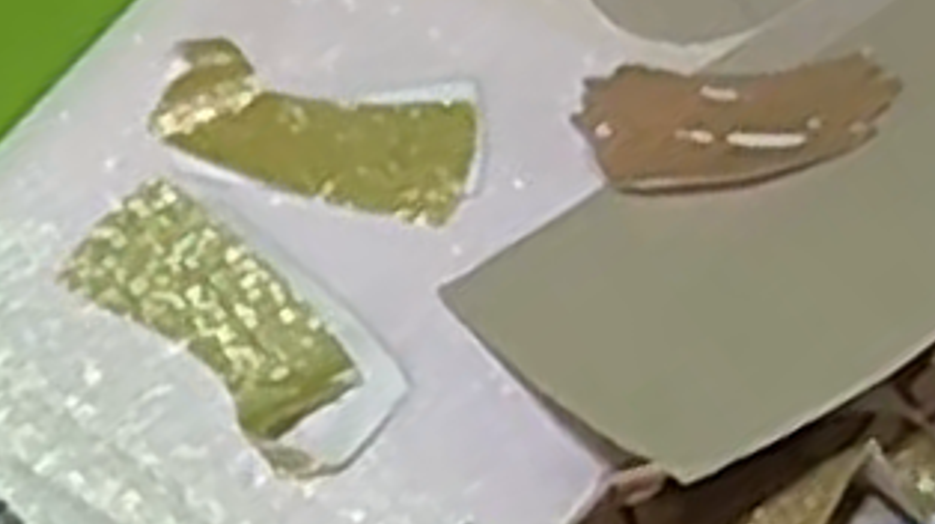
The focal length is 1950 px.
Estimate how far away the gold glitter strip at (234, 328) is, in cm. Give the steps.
Edges: (108, 209), (374, 441)
Physical size ~ 12.7 cm
Size in the image = sqrt((374 - 108)**2 + (441 - 209)**2) = 353 px
Depth = focal length * physical size / size in the image = 1950 * 12.7 / 353 = 70.2 cm
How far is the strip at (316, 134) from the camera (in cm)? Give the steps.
Edges: (161, 93), (473, 170)
Physical size ~ 12.1 cm
Size in the image = sqrt((473 - 161)**2 + (170 - 93)**2) = 321 px
Depth = focal length * physical size / size in the image = 1950 * 12.1 / 321 = 73.5 cm
